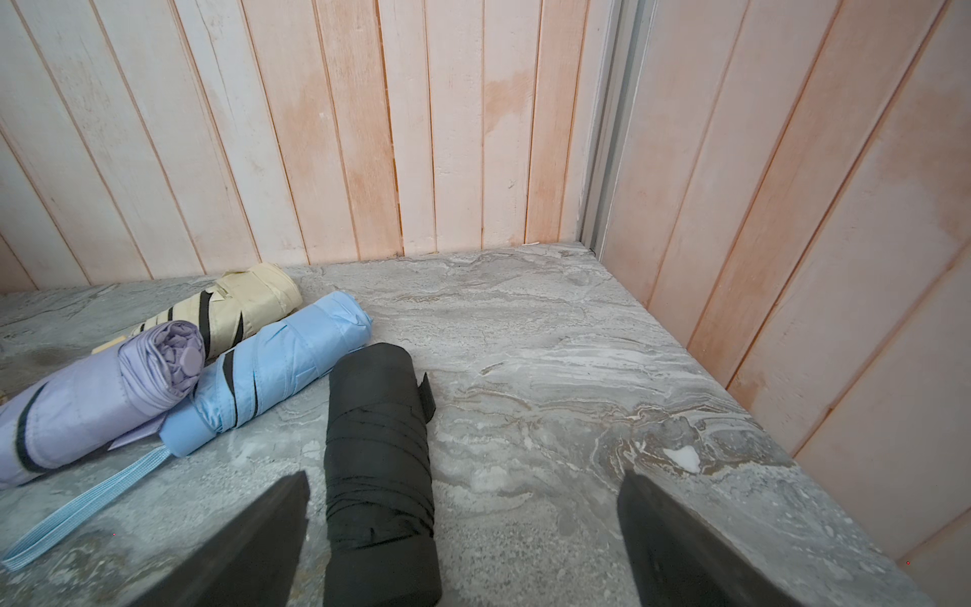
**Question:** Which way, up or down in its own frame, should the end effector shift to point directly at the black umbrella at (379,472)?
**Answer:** Down.

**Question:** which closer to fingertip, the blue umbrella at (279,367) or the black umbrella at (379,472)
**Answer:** The black umbrella.

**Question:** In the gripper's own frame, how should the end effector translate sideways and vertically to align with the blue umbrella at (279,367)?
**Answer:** 0.142 m to the left and 0.068 m down.

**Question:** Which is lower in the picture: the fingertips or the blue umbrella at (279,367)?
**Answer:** The fingertips.

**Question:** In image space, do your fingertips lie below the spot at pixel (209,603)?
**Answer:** No.

